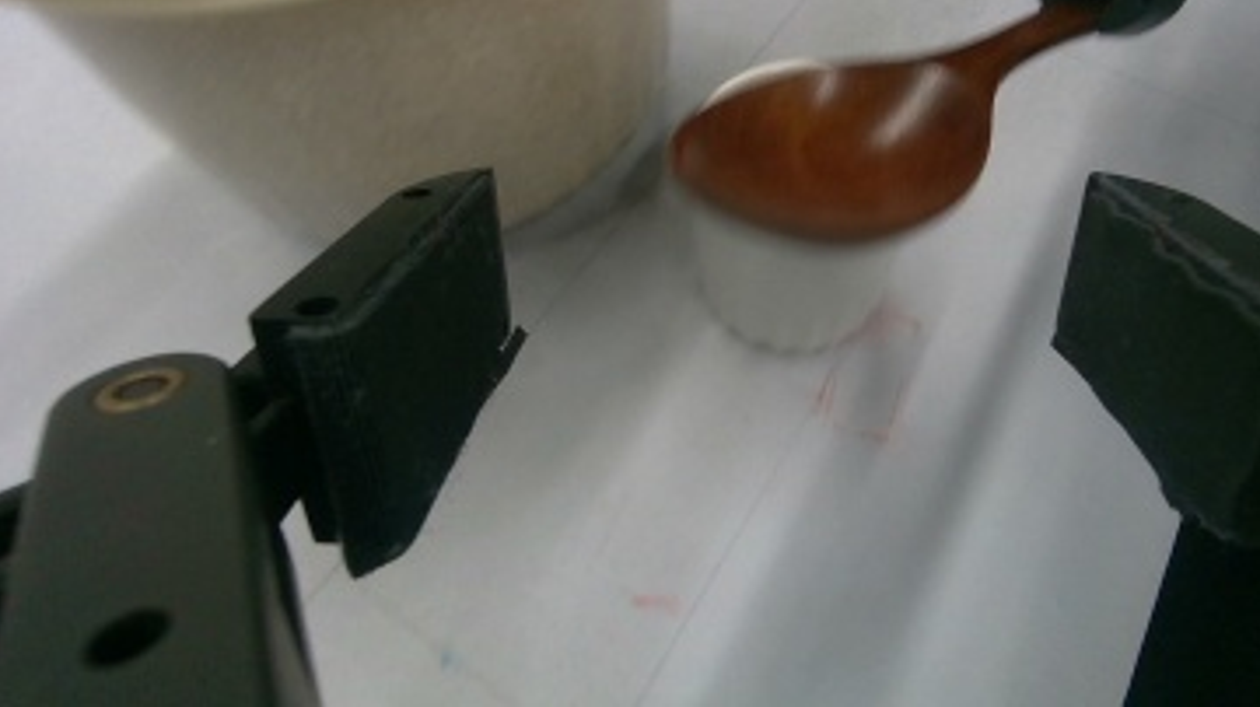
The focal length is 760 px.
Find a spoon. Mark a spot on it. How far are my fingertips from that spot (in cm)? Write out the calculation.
Where the fingertips would meet: at (768, 254), depth ~ 10.8 cm
Spoon: at (834, 155), depth ~ 18.8 cm
Ahead = object depth - fingertip depth = 18.8 - 10.8 = 8.0 cm
Right of the fingertips ~ 2.0 cm
Down from the fingertips ~ -2.8 cm
Distance = sqrt(ahead**2 + right**2 + down**2) = sqrt(8.0**2 + 2.0**2 + (-2.8)**2) = 8.7 cm
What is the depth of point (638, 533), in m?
0.219
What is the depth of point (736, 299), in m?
0.224
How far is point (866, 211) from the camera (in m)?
0.183
